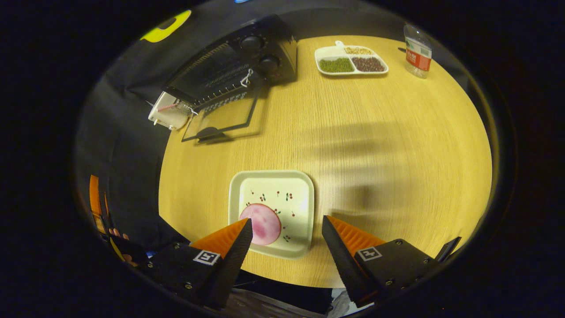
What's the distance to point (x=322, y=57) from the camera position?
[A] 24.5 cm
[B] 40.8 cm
A
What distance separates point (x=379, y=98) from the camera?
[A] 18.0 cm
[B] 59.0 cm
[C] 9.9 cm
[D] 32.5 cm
A
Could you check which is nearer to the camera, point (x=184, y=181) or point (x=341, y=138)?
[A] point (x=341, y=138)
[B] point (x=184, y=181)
A
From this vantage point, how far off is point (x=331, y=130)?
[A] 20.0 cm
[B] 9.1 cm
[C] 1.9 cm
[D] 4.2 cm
A
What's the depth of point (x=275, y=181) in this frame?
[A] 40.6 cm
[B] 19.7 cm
B
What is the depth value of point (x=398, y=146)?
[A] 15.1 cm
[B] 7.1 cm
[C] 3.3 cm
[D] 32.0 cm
A
